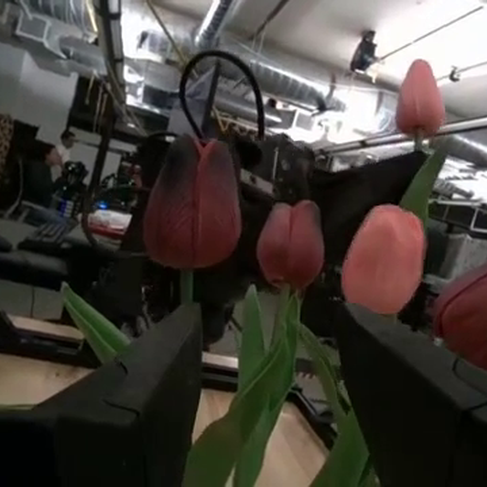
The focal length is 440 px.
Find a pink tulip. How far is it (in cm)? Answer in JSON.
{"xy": [420, 100], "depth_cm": 27.2}
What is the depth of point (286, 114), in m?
5.19
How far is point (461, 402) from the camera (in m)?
0.06
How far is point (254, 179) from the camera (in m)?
0.28
